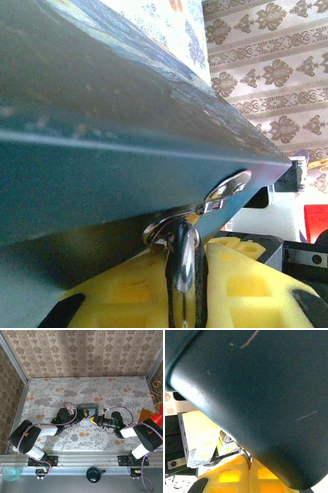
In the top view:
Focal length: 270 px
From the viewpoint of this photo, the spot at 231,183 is 3.6 in away.
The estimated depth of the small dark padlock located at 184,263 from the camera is 2.7 in.
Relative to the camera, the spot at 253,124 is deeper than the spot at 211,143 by 23.5 in.
